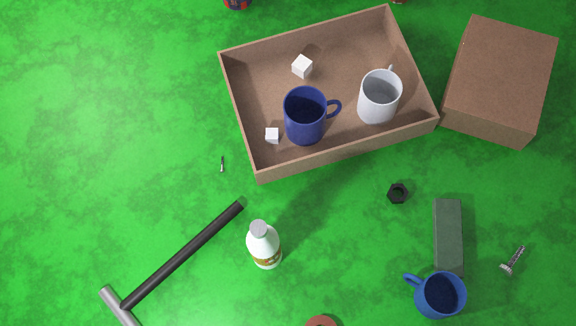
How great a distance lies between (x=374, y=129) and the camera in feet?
3.982

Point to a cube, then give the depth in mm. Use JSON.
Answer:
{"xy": [301, 66], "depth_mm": 1235}

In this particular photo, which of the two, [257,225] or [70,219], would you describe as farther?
[70,219]

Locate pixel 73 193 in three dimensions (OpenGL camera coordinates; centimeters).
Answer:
(-46.3, -6.5, -118.7)

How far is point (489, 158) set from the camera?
46.64 inches

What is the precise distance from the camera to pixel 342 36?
51.15 inches

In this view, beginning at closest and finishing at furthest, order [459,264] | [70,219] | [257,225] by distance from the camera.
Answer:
[257,225]
[459,264]
[70,219]

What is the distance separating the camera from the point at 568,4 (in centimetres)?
131.4

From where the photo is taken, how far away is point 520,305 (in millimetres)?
1077

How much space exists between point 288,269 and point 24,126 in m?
0.679

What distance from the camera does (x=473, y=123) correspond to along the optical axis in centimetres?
115.5

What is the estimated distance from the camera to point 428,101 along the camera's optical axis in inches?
45.79

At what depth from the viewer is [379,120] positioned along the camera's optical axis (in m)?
1.189

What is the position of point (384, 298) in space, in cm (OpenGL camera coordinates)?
(19.1, -26.8, -109.0)

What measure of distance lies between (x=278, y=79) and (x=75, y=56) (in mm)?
489

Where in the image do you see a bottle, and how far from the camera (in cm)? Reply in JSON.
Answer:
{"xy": [263, 244], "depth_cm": 95.9}

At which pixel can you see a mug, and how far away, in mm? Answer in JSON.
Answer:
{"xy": [306, 112], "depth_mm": 1229}

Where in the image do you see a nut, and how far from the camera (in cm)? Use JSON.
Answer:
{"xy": [401, 189], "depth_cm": 115.4}

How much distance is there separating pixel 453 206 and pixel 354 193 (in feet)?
0.666

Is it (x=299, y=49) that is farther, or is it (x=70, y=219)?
(x=299, y=49)

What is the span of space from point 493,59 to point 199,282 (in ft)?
2.521
